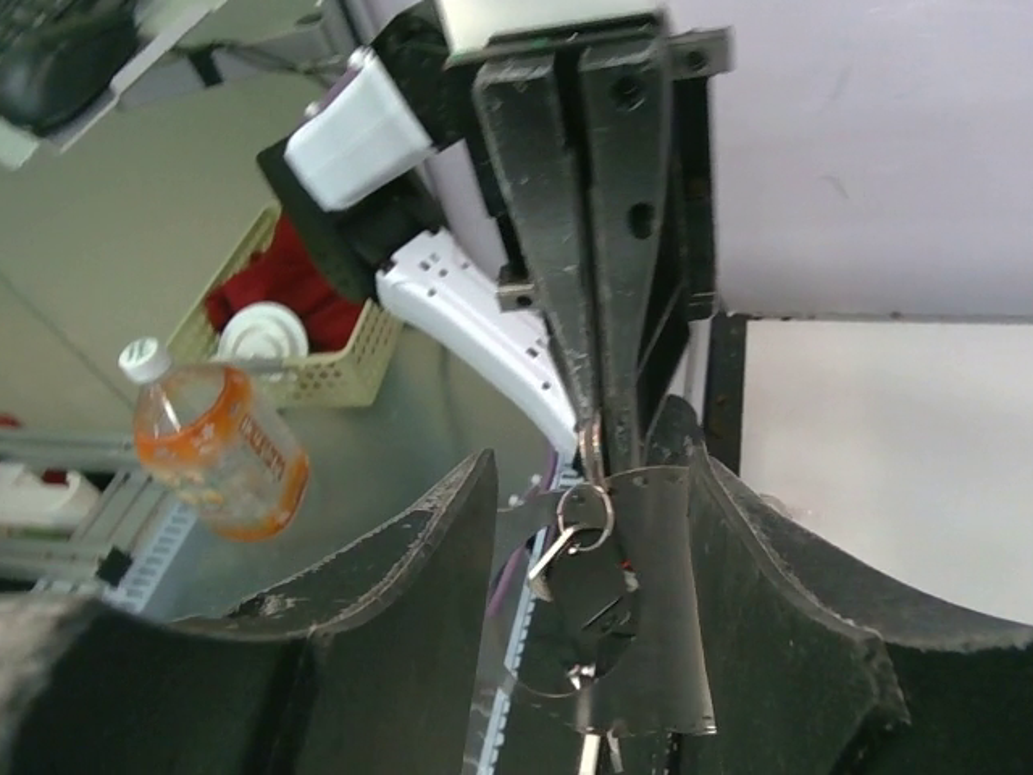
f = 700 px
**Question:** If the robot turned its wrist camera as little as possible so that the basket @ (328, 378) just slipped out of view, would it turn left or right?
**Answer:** Right.

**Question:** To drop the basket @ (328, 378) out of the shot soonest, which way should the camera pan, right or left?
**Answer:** Right.

